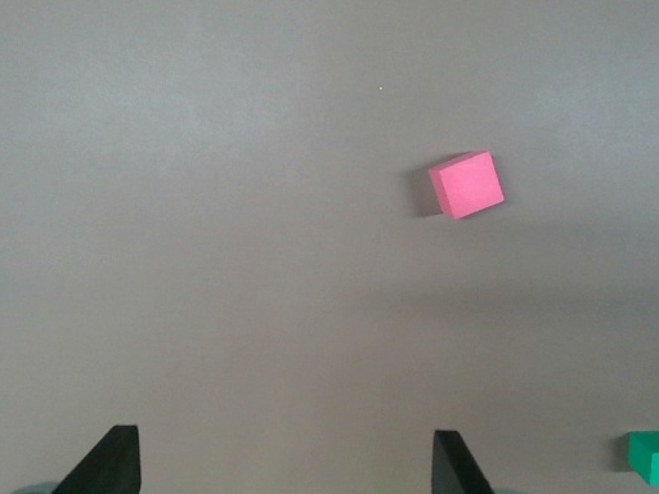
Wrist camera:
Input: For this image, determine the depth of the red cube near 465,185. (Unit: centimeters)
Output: It's about 56.7 centimeters away.
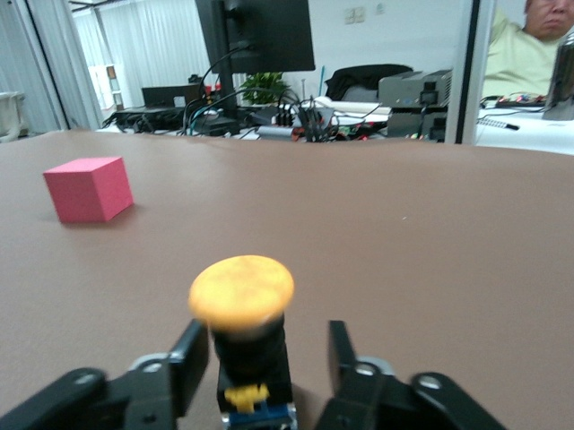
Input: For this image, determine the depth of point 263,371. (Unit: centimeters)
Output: It's about 13.5 centimeters away.
